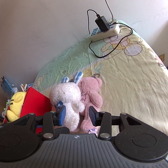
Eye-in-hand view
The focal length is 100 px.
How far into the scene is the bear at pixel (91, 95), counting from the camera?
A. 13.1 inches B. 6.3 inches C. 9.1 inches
C
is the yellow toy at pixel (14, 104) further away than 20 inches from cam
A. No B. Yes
A
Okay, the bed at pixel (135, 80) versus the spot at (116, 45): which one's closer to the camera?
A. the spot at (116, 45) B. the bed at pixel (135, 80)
B
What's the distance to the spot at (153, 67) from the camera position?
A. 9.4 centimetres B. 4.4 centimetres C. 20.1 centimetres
C
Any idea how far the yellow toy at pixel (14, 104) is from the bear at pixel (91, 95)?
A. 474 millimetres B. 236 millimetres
B
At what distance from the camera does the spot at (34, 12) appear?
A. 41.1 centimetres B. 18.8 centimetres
A
